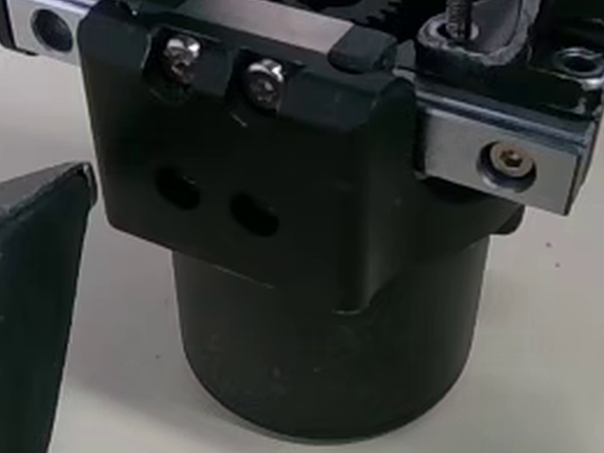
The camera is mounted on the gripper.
In this image, the depth of the point at (549, 182) is roughly 0.091m.
The image puts the point at (581, 126) at a depth of 0.089m.
The distance from the camera to the point at (75, 214) is 0.092m.
From the point at (540, 333) to the point at (581, 126) it is 0.064m.
The estimated depth of the point at (259, 187) from the camera is 0.096m.
The estimated depth of the point at (540, 333) from the camera is 0.146m.
Measured from the camera, the point at (475, 319) is 0.141m away.
The camera is separated from the point at (119, 26) by 0.095m.
